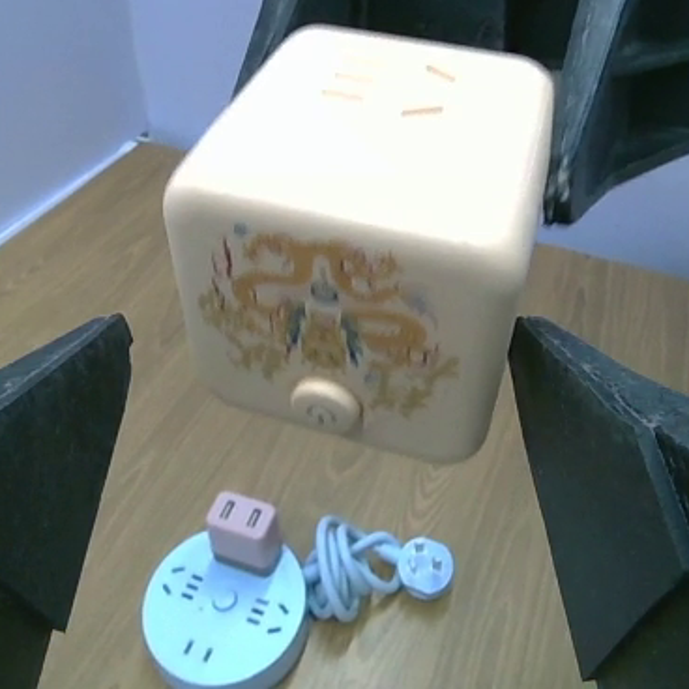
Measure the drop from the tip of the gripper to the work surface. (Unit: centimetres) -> 37.1 centimetres.
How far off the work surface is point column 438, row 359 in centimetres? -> 39.2 centimetres.
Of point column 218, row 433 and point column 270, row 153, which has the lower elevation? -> Point column 218, row 433.
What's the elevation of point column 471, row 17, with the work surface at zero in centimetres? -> 40.5 centimetres.
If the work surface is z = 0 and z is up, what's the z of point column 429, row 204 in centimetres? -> 41.6 centimetres.
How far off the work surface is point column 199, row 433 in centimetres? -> 0.0 centimetres.
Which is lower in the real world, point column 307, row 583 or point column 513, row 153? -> Point column 307, row 583.
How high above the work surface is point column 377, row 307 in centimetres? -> 40.0 centimetres.
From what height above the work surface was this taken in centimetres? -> 47.4 centimetres.
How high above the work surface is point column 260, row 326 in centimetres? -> 39.0 centimetres.
